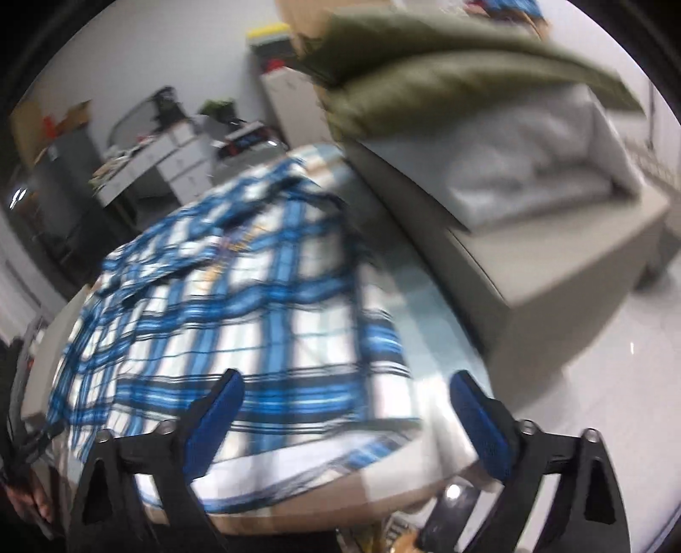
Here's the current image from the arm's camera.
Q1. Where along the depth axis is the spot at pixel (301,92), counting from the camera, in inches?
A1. approx. 49.2 in

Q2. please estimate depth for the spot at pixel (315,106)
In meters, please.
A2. approx. 1.336 m

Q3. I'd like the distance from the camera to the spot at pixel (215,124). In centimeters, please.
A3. approx. 147.3 cm

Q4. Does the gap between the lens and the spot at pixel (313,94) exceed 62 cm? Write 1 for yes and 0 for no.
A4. 1

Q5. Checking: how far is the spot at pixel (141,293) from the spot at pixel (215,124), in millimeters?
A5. approx. 1824 mm

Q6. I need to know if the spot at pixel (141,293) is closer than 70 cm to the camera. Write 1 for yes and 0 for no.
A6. 1

